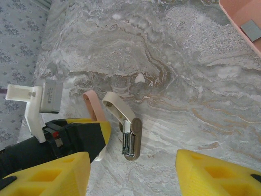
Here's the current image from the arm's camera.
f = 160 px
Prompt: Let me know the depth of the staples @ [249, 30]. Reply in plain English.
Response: It's 18.3 cm away.

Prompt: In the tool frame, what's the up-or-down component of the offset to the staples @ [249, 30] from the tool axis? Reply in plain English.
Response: About 6.4 cm up.

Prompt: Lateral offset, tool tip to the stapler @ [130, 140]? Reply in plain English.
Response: Close to 0.1 cm to the left.

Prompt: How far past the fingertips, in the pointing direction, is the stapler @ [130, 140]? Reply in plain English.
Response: I'd say 12.0 cm.

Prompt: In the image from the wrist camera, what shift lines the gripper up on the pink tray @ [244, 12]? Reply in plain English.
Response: You'd go 13.8 cm to the right and 8.5 cm up.

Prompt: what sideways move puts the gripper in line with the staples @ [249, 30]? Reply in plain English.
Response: It comes to 13.8 cm to the right.

